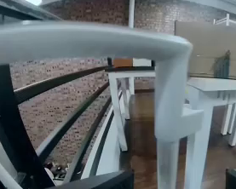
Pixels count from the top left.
Does the spot at pixel (x=230, y=94) appear closer to the camera than the spot at pixel (x=219, y=17) in this picture? Answer: Yes.
Along the viewing direction, how far away is the spot at pixel (x=197, y=2)? Answer: Approx. 2.35 meters.
How far back from the lens is the spot at pixel (x=63, y=108)? Answer: Approx. 3.07 meters.
For this image, determine the depth of the spot at pixel (x=201, y=20). Answer: Approx. 2.46 meters.
Checking: how far is the spot at pixel (x=211, y=12) from my camera right now? Answer: Approx. 2.38 meters.
